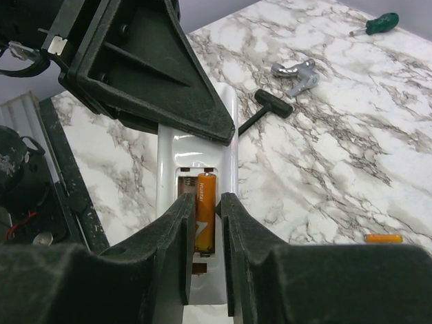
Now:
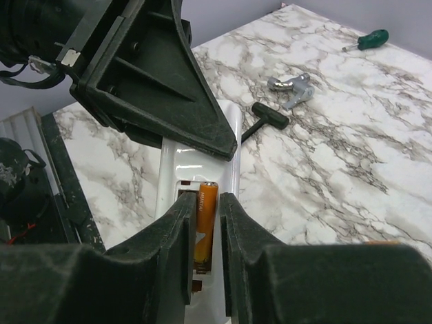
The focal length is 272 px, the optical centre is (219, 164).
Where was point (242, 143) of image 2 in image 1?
[244, 130]
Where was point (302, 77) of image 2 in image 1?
[307, 63]
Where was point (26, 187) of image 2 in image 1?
[25, 175]
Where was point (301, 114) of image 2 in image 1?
[305, 102]
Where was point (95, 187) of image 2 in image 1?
[95, 175]
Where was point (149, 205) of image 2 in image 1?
[150, 194]
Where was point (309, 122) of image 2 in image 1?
[312, 110]
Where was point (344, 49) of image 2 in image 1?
[351, 33]
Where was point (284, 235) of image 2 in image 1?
[285, 226]
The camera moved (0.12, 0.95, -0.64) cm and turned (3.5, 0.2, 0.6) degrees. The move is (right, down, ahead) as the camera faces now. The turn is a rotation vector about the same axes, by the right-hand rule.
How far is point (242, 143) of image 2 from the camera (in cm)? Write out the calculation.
Same point in image 1: (244, 130)
Lens distortion: small
Corrected for the turn = (244, 130) rotated by (-3.5, -0.2, -0.6) degrees = (243, 147)
Parallax in y = 147 - 143 = 4 px, too small to triangulate
Depth: about 47.0 cm
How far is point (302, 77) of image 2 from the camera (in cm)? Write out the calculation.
Same point in image 1: (307, 63)
Lens distortion: small
Corrected for the turn = (307, 63) rotated by (-3.5, -0.2, -0.6) degrees = (303, 81)
Parallax in y = 81 - 77 = 4 px, too small to triangulate
Depth: about 53.9 cm
